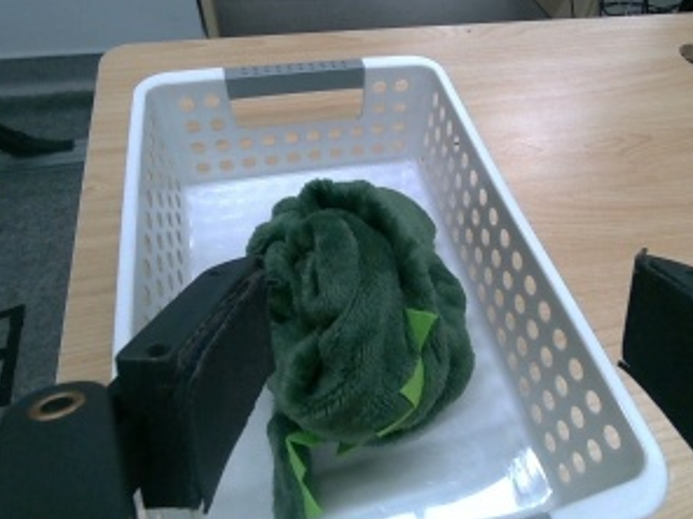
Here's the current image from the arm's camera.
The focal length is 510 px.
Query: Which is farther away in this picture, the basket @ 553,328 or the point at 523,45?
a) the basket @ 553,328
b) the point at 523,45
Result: b
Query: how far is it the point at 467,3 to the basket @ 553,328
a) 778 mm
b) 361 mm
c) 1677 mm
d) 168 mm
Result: c
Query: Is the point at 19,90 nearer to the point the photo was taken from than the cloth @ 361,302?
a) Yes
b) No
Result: b
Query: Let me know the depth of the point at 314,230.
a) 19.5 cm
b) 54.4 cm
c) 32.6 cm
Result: a
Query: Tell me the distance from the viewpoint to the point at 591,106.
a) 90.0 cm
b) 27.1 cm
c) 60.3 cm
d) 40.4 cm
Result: d
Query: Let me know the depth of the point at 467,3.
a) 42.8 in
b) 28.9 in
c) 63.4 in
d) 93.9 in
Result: c
